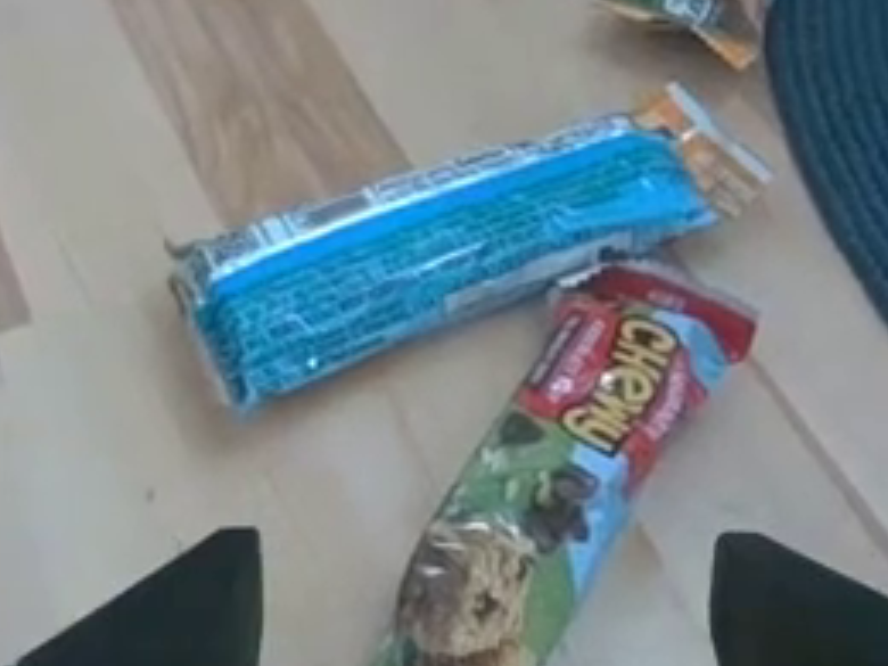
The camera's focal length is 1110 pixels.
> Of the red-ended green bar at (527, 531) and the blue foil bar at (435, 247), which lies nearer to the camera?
I'd say the red-ended green bar.
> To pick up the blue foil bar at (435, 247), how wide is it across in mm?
Somewhere near 31 mm.
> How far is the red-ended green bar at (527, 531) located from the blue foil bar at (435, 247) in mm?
They're about 63 mm apart.
